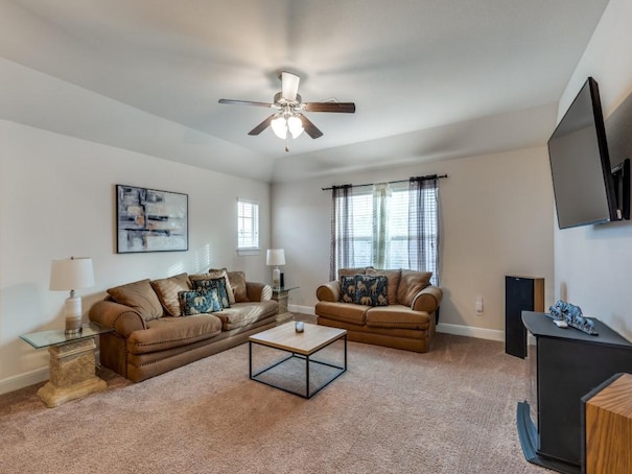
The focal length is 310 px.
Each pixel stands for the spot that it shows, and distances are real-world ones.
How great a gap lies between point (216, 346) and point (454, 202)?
12.3 feet

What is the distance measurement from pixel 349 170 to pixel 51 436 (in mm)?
4704

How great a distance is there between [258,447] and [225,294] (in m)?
2.43

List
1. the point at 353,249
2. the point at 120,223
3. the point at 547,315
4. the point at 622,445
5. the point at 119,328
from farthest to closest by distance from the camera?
the point at 353,249 → the point at 120,223 → the point at 119,328 → the point at 547,315 → the point at 622,445

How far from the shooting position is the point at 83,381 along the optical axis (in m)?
2.71

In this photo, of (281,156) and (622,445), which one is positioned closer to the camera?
(622,445)

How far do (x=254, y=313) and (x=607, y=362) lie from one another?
11.3 feet

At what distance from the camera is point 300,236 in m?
5.86

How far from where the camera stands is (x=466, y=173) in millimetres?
4439

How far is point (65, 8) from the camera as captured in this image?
191cm

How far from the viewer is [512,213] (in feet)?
13.6

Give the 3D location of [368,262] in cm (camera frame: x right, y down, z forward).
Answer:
(86, 43, 518)

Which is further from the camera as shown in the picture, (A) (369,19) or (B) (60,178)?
(B) (60,178)

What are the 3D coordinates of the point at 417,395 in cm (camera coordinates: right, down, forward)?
(88, 137, 271)

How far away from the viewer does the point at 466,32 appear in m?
2.19

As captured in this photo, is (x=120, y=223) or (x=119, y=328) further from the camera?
(x=120, y=223)

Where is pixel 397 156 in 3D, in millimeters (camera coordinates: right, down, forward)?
(1213, -1210, 4681)

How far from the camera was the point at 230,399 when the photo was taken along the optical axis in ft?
8.58

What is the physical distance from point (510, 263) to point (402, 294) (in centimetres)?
145

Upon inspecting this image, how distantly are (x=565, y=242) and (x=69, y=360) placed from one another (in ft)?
15.5

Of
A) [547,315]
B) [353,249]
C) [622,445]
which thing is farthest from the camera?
[353,249]

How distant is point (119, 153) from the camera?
370cm

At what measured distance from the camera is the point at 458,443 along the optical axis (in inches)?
81.6
